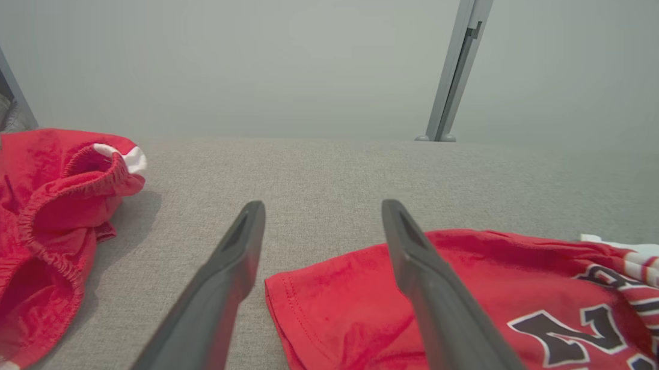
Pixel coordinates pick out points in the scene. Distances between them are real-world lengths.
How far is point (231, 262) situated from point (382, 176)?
11.46 inches

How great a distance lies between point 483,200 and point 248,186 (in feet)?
0.83

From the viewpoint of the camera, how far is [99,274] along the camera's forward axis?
226 millimetres

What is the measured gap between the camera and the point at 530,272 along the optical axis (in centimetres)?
22.2

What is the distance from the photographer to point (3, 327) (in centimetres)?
17.2

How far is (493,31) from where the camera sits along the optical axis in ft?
2.03

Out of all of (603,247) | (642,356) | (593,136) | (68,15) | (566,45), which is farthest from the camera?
(593,136)

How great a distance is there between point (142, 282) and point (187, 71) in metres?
0.56

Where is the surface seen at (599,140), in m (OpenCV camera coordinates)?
(0.734, -0.120, 0.773)

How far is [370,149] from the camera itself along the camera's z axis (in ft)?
1.39

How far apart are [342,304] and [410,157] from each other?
25.6 cm

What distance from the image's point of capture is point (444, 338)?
6.1 centimetres

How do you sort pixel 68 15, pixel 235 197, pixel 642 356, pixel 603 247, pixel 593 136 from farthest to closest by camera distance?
1. pixel 593 136
2. pixel 68 15
3. pixel 235 197
4. pixel 603 247
5. pixel 642 356

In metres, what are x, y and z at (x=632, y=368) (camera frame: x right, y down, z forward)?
(0.189, 0.115, 0.169)

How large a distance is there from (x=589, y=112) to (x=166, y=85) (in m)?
1.03

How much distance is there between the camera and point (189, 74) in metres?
0.65

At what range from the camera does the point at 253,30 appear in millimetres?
601

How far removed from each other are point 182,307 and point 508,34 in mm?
781

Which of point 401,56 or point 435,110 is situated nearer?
point 401,56

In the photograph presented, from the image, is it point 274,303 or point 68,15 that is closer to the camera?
point 274,303

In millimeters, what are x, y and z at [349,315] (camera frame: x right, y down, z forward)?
(13, 85, 190)

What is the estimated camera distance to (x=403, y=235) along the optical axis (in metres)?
0.09

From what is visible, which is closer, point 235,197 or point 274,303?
point 274,303
